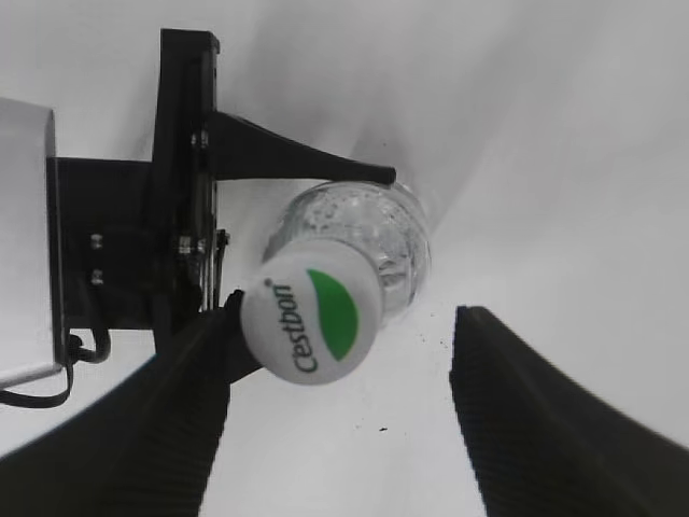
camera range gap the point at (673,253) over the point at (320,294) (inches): 6
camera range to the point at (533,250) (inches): 11
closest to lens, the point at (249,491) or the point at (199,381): point at (199,381)
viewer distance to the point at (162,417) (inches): 3
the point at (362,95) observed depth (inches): 11
